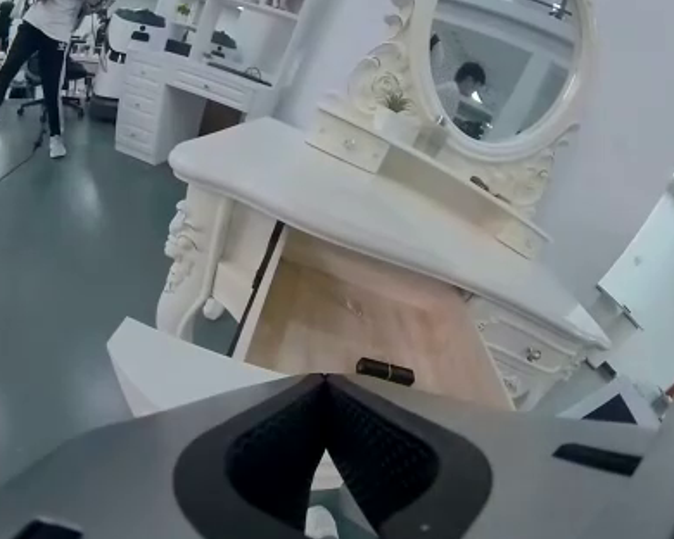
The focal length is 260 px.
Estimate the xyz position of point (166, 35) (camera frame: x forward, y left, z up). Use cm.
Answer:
(130.6, 131.7, 177.5)

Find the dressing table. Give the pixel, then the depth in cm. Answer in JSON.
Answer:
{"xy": [351, 206], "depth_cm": 35.2}

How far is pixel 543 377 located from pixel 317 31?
2273 mm

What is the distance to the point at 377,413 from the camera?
7.7 centimetres

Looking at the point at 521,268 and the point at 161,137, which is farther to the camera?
the point at 161,137

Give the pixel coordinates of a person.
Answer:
(57, 0)

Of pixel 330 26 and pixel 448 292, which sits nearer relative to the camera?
pixel 448 292

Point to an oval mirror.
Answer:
[507,37]

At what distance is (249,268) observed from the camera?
38.0 centimetres

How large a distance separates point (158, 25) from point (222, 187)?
2.599m

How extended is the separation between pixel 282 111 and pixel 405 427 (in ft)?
7.262

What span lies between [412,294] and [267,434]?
421mm

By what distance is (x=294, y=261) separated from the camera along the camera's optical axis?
420 millimetres

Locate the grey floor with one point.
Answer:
(4, 268)

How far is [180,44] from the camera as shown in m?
1.356

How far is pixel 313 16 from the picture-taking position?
1.350 meters

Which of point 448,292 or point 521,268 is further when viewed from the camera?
point 521,268

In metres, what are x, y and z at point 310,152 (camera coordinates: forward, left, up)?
(0.483, 0.053, 0.232)

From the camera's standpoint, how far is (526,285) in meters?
0.457

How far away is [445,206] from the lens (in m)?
0.632

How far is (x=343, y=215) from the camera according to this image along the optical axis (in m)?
0.315
